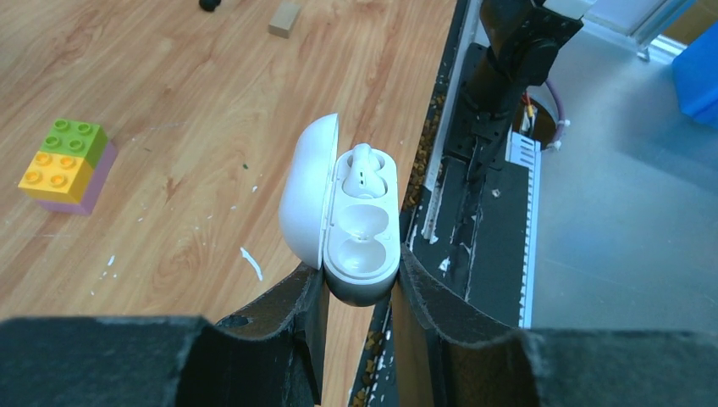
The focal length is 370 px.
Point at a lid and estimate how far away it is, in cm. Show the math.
Pixel: (307, 186)
Edge pixels: (285, 185), (329, 191)
Size in pixels = √((329 - 285)² + (191 - 185)²) = 44 px
Real size ≈ 1.3 cm
Distance from the camera = focal length · real size / size in pixels = 370 · 1.3 / 44 = 10.9 cm
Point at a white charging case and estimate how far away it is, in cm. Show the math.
Pixel: (339, 228)
Edge pixels: (335, 113), (341, 300)
Size in pixels = √((341 - 335)² + (300 - 113)²) = 187 px
Real size ≈ 6.2 cm
Distance from the camera = focal length · real size / size in pixels = 370 · 6.2 / 187 = 12.3 cm
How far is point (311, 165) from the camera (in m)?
0.111
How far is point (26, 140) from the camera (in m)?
0.311
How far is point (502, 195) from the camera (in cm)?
39.3
